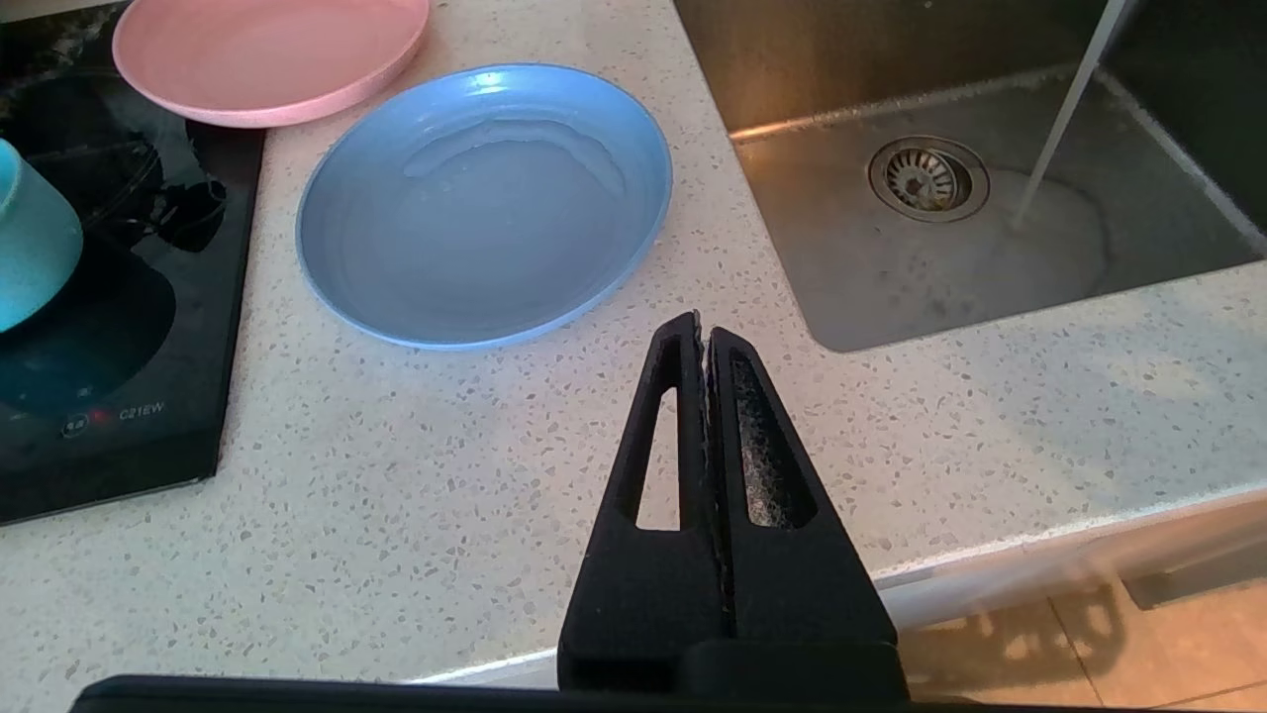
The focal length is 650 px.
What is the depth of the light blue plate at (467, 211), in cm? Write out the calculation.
Real size ≈ 19.9 cm
Edges: (298, 250), (671, 164)
Size in pixels = √((671 - 298)² + (250 - 164)²) = 383 px
Distance from the camera = focal length · real size / size in pixels = 650 · 19.9 / 383 = 33.8 cm
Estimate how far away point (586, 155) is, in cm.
38.3
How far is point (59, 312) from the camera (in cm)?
34.9
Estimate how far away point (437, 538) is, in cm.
27.8
